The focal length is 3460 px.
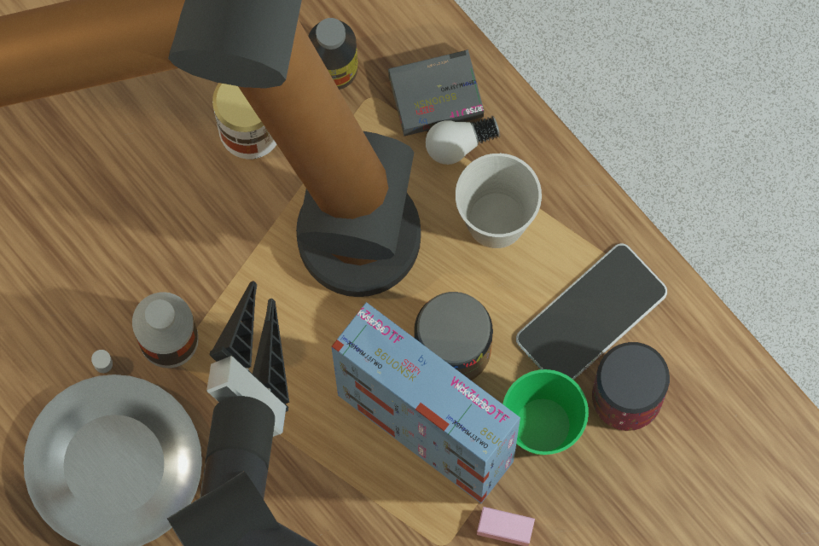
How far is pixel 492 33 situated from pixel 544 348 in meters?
0.855

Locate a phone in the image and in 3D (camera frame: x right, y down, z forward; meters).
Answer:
[592,313], at (0.191, 0.042, 3.623)

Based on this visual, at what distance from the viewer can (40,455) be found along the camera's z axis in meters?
3.588

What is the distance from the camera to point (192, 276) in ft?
11.949

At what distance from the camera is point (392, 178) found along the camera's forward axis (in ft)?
11.260

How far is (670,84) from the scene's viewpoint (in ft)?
14.317

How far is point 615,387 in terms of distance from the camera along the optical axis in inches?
137.90

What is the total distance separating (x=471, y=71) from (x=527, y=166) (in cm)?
15.9

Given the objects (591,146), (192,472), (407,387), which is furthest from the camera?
(591,146)

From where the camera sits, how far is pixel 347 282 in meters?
3.604

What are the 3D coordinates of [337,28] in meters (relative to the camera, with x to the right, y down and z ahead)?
(-0.074, -0.251, 3.561)

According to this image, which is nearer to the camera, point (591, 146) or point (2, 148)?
point (2, 148)

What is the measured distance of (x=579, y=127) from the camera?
4.352 metres

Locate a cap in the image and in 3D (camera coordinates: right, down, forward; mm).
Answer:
(101, 361), at (-319, 92, 3596)

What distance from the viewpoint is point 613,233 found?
3.650m

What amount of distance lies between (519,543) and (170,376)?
0.404 metres

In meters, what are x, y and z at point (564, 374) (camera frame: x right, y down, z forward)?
(0.158, 0.104, 3.533)

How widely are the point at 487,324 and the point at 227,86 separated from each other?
36.4cm

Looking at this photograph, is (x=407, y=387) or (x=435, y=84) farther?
(x=435, y=84)
